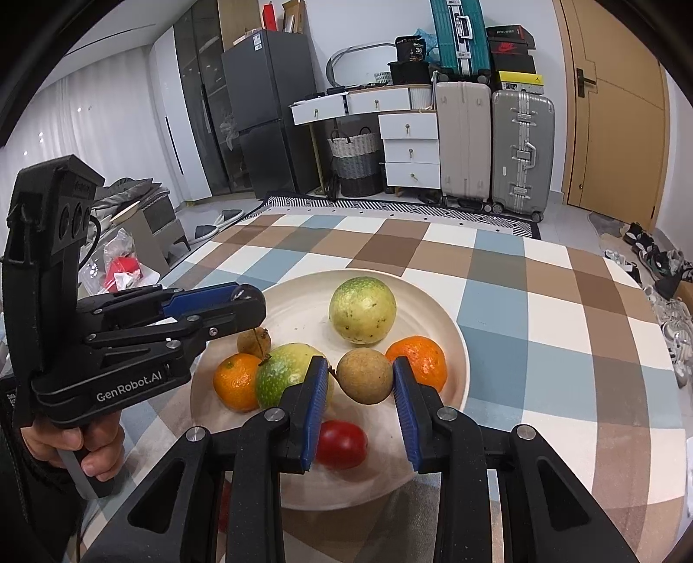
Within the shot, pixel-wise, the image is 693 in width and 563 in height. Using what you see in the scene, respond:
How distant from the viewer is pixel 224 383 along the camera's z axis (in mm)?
168

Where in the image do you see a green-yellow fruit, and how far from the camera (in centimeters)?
[282, 377], 14.7 centimeters

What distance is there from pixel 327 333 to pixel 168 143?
395.9cm

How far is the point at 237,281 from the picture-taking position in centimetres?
34.4

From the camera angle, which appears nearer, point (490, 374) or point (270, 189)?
point (490, 374)

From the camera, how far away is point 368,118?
66.21 inches

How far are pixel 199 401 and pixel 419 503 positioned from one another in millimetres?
174

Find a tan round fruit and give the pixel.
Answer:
(365,376)

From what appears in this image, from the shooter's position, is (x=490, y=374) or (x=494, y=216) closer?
(x=490, y=374)

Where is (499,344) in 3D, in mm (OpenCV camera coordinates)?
(121, 39, 204)

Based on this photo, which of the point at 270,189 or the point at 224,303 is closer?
the point at 224,303

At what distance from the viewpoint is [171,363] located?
8.6 centimetres

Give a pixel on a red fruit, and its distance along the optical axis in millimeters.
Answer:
[342, 444], 134 millimeters

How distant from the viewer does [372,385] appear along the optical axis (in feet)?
0.36

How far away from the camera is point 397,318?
237 millimetres

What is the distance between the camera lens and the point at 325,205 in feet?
6.12

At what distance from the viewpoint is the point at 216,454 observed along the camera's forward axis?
0.06 m

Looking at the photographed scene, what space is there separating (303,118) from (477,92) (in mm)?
1218

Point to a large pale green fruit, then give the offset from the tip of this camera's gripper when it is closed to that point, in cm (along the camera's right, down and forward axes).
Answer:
(363, 310), offset (0.2, -2.9, 6.3)

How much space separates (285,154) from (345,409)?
218.0 centimetres

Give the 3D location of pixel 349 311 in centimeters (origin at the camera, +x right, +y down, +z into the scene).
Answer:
(-0.7, 0.9, 19.4)
